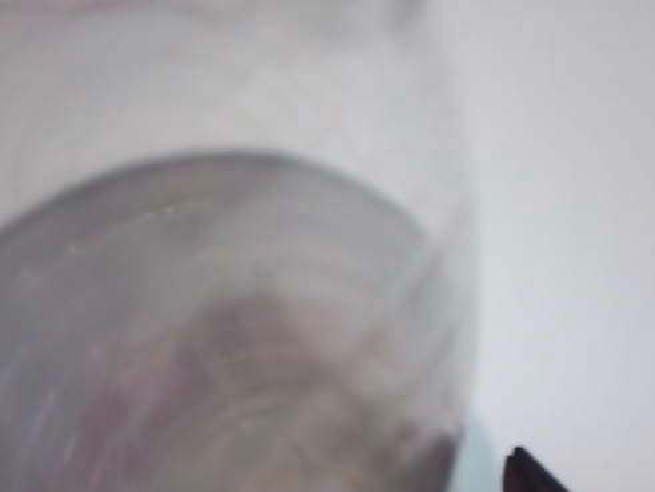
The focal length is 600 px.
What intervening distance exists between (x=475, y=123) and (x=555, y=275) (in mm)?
87

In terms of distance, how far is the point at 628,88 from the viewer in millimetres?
269

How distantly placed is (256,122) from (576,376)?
0.184 m

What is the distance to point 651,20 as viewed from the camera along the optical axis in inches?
11.74

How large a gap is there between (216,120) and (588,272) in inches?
7.26

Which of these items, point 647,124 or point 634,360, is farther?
point 647,124

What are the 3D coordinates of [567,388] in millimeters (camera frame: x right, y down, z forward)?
(73, 43, 187)

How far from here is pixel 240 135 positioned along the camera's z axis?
0.291 metres

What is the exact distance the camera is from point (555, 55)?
0.957 ft

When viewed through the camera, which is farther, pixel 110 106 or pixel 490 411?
pixel 110 106

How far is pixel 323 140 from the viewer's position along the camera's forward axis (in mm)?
280

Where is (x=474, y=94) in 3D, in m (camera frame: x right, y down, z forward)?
(0.068, -0.071, 0.282)

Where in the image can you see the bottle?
(202,356)

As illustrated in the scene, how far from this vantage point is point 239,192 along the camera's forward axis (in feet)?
0.875

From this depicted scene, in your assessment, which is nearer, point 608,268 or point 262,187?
point 608,268

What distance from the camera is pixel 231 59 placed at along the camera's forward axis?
1.084ft

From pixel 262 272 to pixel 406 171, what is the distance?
75 mm

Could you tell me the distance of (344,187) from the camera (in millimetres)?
260
